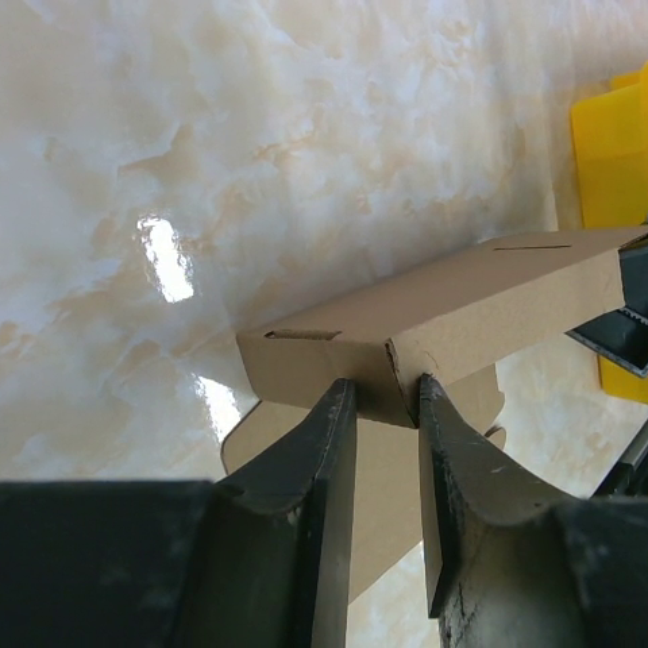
(1) Sweeping your eyes across from the right edge, would the box @ (447, 317) be seen before or after the midpoint?
Solution: before
(2) If the camera pans left, will the box @ (447, 317) drift toward the middle of the frame?
Solution: no
